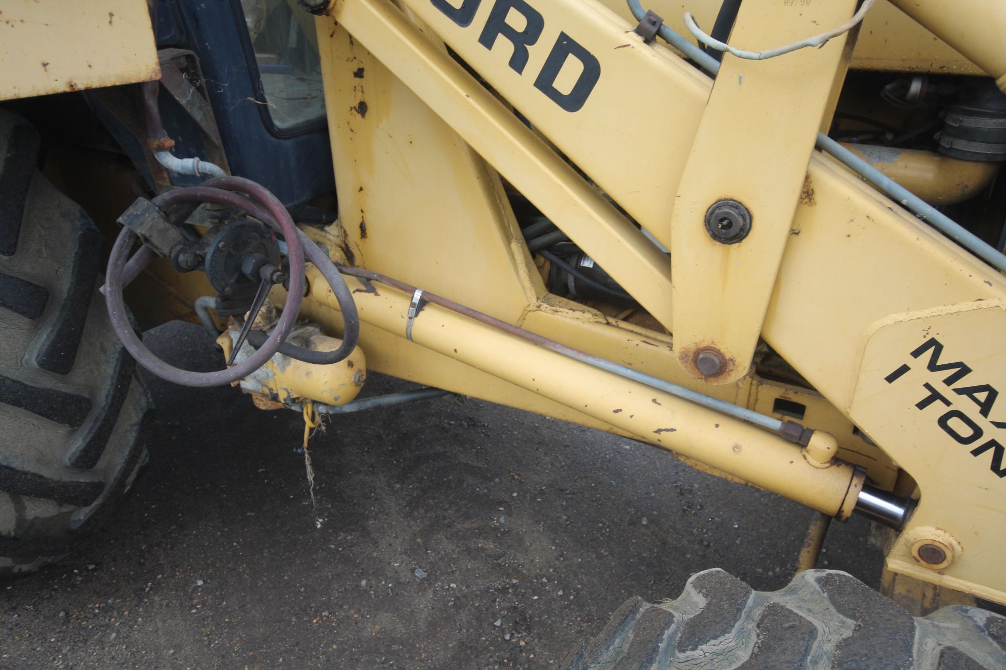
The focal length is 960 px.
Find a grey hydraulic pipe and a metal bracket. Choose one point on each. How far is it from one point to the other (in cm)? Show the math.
Grey hydraulic pipe: pixel (673, 389), depth: about 170.2 cm
Metal bracket: pixel (151, 226), depth: about 170.8 cm
Offset across the image: about 97.3 cm
Depth offset = 170.8 - 170.2 = 0.6 cm
Straight-line distance = sqrt(offset across the image^2 + depth offset^2) = sqrt(97.3^2 + 0.6^2) = 97.3 cm
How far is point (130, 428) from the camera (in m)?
1.970
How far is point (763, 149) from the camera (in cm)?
139.5
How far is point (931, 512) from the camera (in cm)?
151.1
